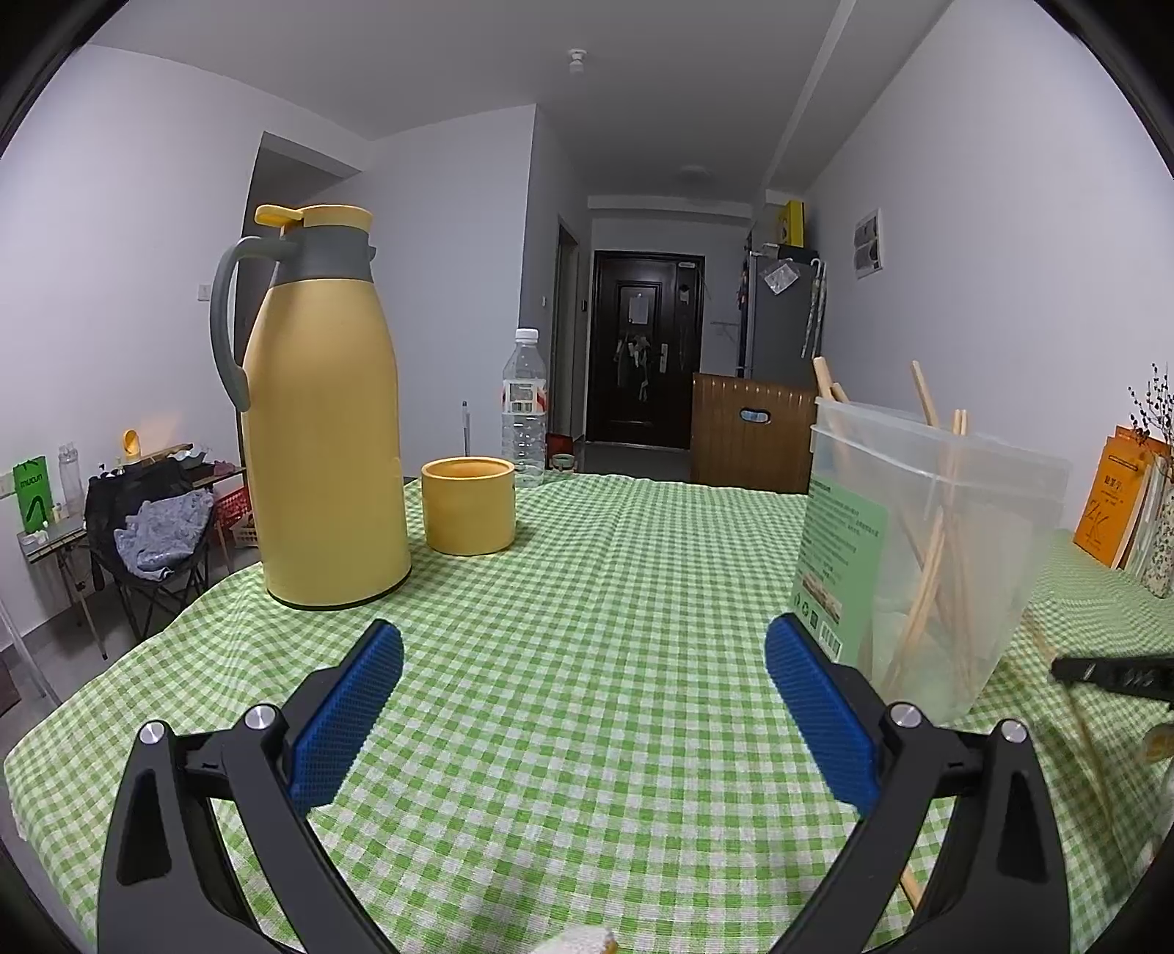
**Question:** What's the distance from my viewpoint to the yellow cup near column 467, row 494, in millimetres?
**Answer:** Roughly 408 mm.

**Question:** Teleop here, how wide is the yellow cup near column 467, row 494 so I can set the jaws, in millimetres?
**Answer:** 90 mm, roughly.

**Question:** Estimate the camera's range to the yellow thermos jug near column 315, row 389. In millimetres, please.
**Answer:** It's about 265 mm away.

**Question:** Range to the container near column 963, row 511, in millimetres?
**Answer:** 150 mm from the camera.

